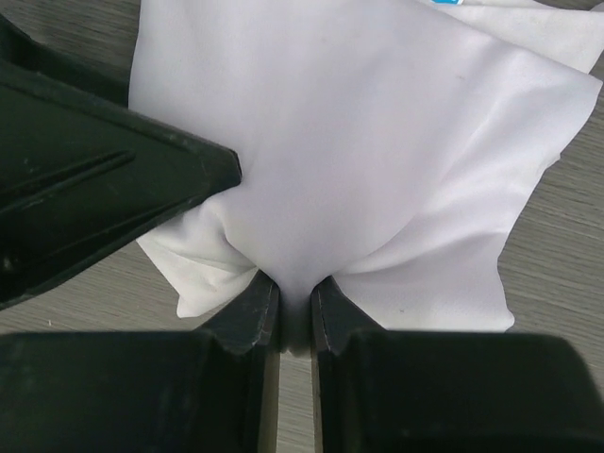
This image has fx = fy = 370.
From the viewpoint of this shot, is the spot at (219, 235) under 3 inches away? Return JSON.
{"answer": false}
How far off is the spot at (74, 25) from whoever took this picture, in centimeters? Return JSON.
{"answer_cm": 19.9}
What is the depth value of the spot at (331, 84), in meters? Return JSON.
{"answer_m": 0.154}
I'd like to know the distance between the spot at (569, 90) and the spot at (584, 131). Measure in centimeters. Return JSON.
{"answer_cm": 4.8}
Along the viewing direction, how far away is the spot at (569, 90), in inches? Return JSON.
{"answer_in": 6.7}
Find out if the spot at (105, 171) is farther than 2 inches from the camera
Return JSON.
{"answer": true}
